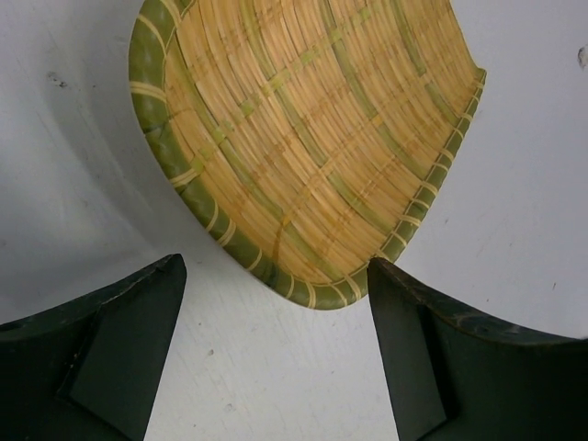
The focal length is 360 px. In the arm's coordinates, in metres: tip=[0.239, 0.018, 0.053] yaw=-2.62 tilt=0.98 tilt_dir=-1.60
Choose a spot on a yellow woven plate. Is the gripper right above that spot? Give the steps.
Yellow woven plate: pixel (305, 123)
Going straight down, the gripper lands at: (268, 262)
Offset right in the picture ≈ 0.039 m
Offset up in the picture ≈ 0.065 m
Picture right, in the arm's axes = (cos(yaw), sin(yaw)) = (cos(-2.62), sin(-2.62)) = (-0.867, -0.498)
Picture up, in the arm's axes = (-sin(yaw), cos(yaw)) = (0.498, -0.867)
Move = offset right × picture right + offset up × picture up = 0.039 × (-0.867, -0.498) + 0.065 × (0.498, -0.867) = (-0.001, -0.076) m
Goal = tip + move = (0.239, 0.018) + (-0.001, -0.076) = (0.238, -0.058) m
Distance to move = √((-0.001)² + (-0.076)²) = 0.076 m
Lined up (within 0.02 m)? 0.076 ≥ 0.02, so no
